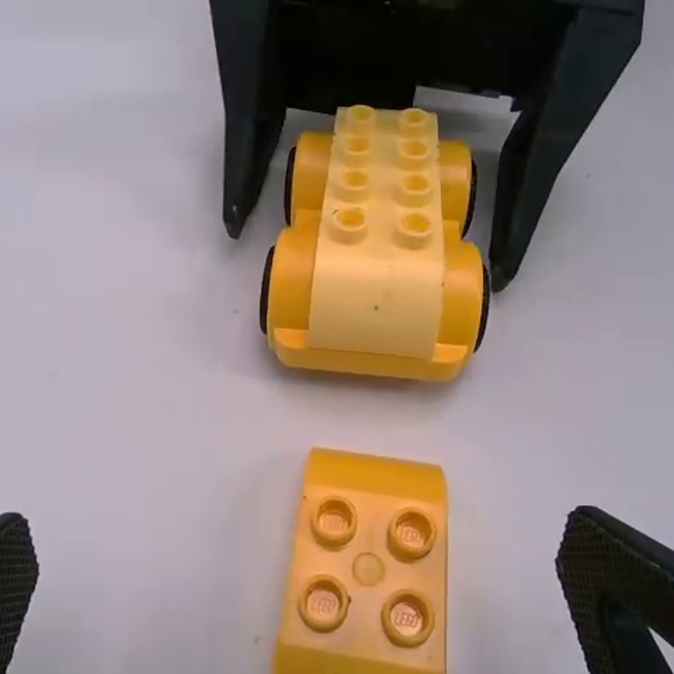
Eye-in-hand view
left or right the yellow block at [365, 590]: Right.
